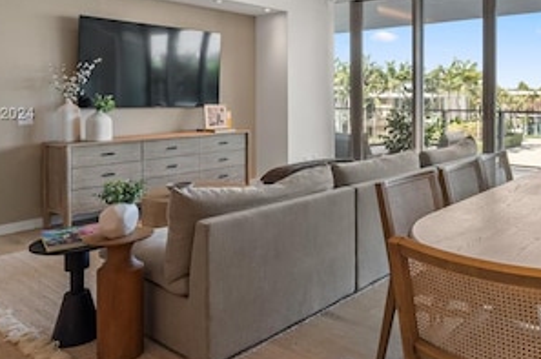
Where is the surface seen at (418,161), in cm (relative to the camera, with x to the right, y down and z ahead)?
(105, -13, 340)

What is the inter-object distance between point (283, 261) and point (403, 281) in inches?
55.2

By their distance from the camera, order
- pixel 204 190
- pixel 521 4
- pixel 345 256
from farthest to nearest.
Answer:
1. pixel 521 4
2. pixel 345 256
3. pixel 204 190

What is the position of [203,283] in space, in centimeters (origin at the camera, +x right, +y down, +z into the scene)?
(-26, 43, 231)

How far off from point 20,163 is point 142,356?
3212mm

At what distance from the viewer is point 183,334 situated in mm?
2506

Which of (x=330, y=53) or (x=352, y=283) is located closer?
(x=352, y=283)

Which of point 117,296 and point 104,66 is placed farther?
point 104,66

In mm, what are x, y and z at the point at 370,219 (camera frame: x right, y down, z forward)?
(627, 242, 3030)

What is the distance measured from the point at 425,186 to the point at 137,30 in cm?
432

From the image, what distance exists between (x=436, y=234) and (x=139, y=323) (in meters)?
1.57

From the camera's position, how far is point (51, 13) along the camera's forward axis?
5.19 m

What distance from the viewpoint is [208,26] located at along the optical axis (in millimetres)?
6326

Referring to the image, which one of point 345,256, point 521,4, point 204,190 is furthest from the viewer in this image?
point 521,4

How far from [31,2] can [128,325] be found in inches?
148

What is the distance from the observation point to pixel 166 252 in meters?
2.46

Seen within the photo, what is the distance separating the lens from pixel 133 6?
5.68m

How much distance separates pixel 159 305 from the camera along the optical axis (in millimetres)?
2638

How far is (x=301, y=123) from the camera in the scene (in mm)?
6404

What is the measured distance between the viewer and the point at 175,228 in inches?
94.3

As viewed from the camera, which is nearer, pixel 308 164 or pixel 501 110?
pixel 308 164

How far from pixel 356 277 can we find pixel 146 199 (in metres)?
2.05

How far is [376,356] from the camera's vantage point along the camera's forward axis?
7.60 ft
